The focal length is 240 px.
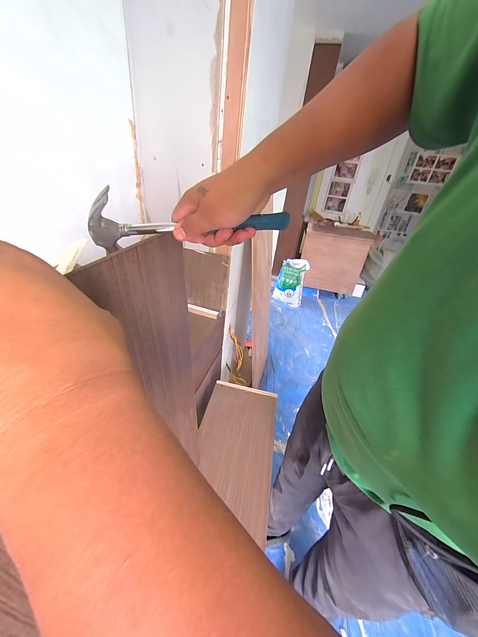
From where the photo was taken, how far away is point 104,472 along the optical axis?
7.8cm

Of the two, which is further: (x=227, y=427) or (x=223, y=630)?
(x=227, y=427)

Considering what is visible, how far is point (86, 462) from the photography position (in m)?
0.078

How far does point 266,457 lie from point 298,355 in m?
1.190

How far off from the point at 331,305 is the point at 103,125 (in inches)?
98.03

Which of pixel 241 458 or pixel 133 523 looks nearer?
pixel 133 523

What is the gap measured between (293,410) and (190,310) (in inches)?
35.18

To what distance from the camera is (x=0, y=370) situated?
0.281 feet

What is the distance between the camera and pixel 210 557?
80 millimetres

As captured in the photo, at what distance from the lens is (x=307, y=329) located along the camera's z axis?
2253mm

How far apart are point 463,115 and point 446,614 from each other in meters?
0.571

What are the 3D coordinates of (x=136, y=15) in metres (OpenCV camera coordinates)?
(-0.265, -0.783, 0.615)

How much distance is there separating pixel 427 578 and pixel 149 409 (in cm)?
46.9

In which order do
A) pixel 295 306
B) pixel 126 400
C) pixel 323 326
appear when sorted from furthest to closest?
pixel 295 306, pixel 323 326, pixel 126 400

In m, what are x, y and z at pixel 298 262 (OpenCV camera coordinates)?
(0.612, -0.579, 2.464)

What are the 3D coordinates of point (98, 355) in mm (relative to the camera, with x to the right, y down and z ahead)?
(-62, 16, 105)

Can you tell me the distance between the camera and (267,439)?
796 millimetres

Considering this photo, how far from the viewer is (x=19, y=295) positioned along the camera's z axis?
0.335ft

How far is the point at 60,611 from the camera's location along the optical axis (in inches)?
2.51

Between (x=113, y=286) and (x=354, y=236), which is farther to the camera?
(x=354, y=236)

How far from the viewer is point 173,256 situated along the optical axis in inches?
13.88

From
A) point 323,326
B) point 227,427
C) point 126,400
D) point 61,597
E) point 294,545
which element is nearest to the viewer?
point 61,597
